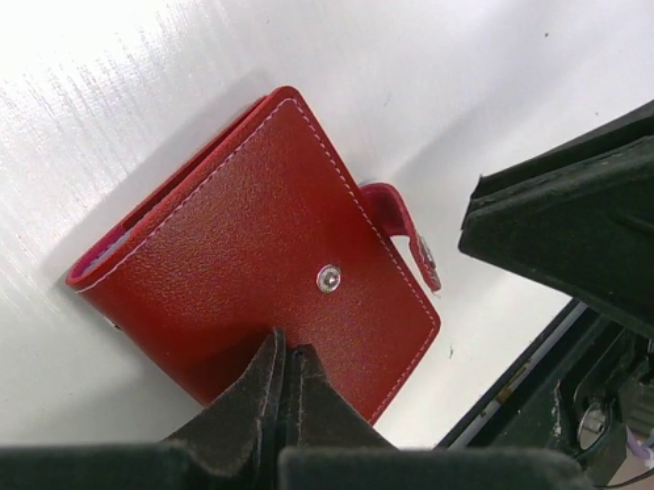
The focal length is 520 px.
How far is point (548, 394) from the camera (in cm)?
27.9
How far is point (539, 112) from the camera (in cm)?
22.5
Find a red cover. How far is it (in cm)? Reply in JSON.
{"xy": [216, 262], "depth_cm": 13.2}
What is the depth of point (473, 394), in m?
0.238
